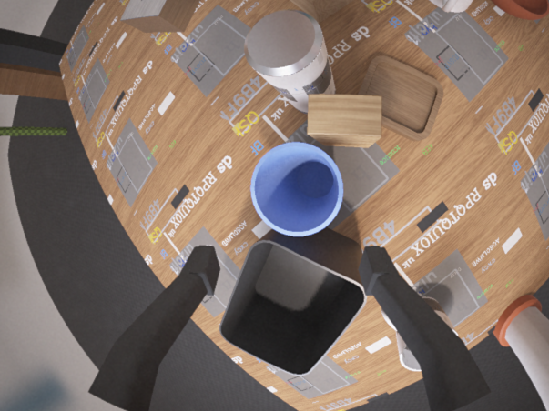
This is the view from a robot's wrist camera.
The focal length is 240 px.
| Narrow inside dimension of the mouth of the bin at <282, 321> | 10.1 centimeters |
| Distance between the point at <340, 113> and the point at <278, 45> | 6.0 centimeters |
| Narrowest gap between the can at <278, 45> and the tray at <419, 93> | 2.4 centimeters |
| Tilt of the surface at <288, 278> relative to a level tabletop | 0 deg |
